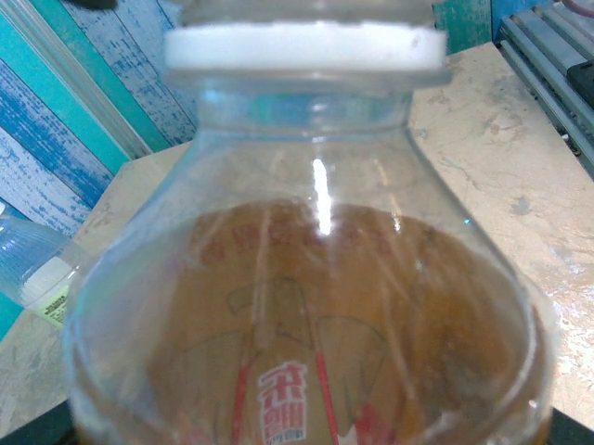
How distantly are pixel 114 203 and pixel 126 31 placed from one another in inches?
11.90

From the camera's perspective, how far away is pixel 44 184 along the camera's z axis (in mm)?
608

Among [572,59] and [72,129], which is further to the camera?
[72,129]

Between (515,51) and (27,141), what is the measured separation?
77.0 cm

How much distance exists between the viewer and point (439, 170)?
1.262ft

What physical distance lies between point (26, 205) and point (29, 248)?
1.234 feet

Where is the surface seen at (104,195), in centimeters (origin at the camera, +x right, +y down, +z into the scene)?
(-37.0, -5.3, 68.6)

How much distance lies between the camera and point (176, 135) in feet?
2.551

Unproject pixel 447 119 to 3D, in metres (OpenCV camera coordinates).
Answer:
(0.181, -0.126, 0.437)

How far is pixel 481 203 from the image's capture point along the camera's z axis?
0.333 meters

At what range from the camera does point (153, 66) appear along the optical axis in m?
0.669

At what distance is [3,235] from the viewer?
0.882ft

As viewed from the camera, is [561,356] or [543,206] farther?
[543,206]

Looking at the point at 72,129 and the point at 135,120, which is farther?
the point at 135,120

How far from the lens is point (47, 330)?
0.463 metres

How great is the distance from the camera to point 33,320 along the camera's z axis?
0.491 m

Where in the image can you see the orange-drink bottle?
(305,316)

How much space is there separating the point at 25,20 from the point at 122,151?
268 millimetres
